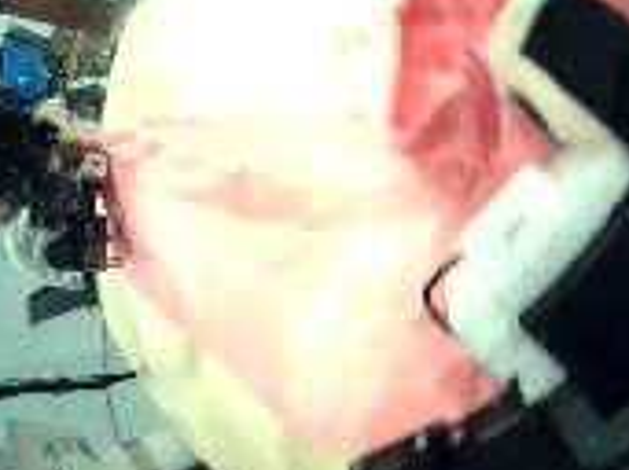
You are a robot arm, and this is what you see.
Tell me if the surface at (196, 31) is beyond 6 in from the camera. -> Yes
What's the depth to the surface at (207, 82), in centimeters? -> It's roughly 23.3 cm from the lens.
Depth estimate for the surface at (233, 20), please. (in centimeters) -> Roughly 20.4 cm.
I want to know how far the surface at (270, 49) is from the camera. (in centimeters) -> That's 17.9 cm.
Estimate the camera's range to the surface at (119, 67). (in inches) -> It's roughly 17.2 in from the lens.
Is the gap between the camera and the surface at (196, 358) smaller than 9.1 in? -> No
